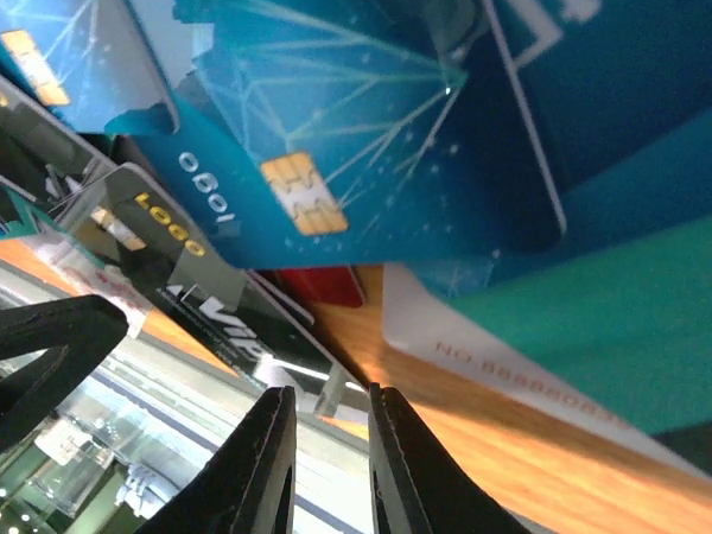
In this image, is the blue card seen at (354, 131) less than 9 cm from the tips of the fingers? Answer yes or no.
Yes.
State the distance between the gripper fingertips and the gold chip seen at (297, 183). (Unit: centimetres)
5.7 cm.
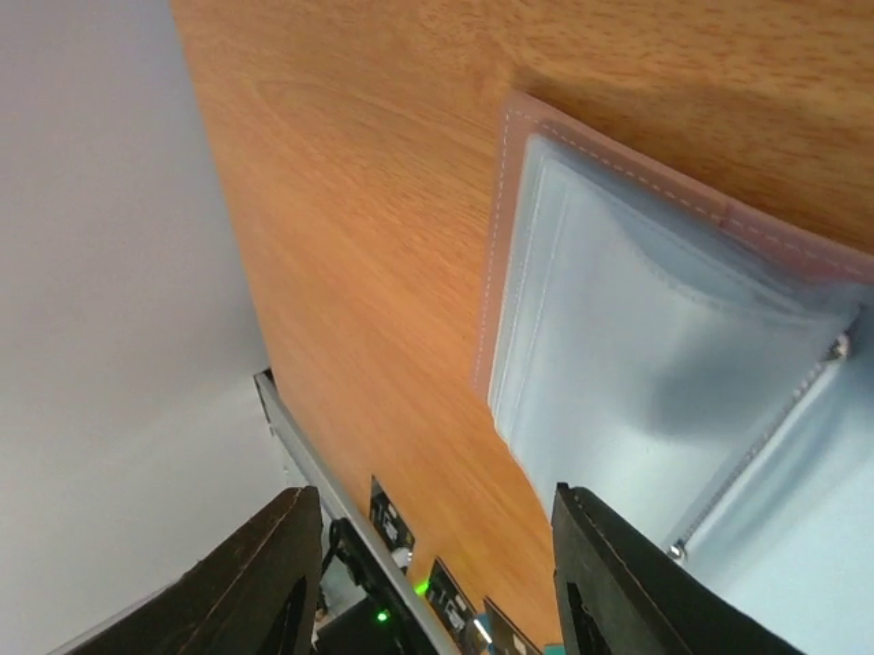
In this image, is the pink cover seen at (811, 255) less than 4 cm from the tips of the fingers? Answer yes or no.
No.
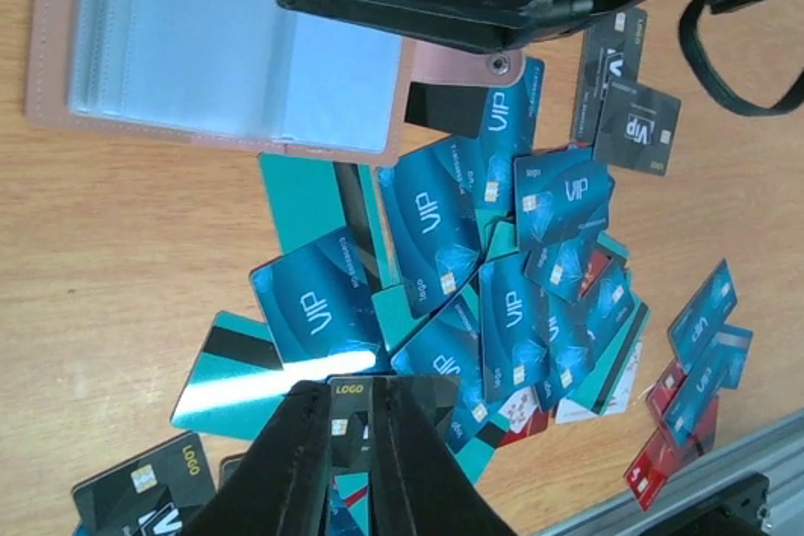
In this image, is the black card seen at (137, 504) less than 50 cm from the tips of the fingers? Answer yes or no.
Yes.
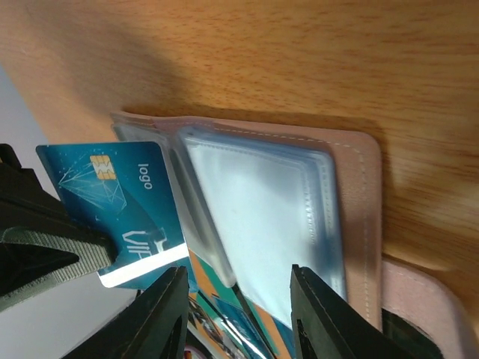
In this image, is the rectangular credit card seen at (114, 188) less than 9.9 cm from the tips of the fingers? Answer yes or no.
Yes.
